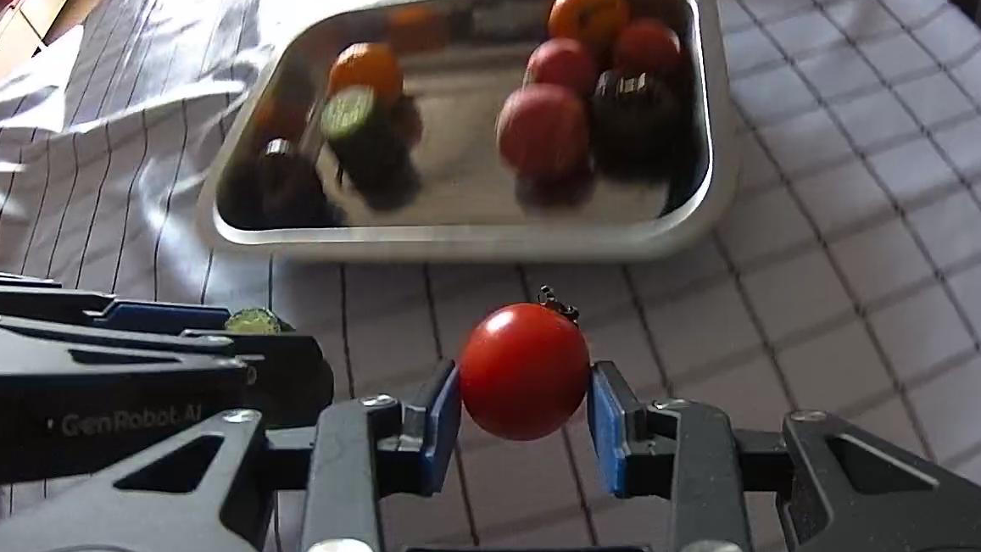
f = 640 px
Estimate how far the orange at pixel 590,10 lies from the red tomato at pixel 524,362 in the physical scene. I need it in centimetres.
about 22 centimetres

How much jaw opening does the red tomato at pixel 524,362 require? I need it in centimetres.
about 3 centimetres

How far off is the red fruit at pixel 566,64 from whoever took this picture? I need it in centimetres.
about 29 centimetres

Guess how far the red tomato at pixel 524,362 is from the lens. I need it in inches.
about 5 inches

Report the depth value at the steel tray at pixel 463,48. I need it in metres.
about 0.35 metres

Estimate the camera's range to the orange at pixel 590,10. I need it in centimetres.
about 30 centimetres

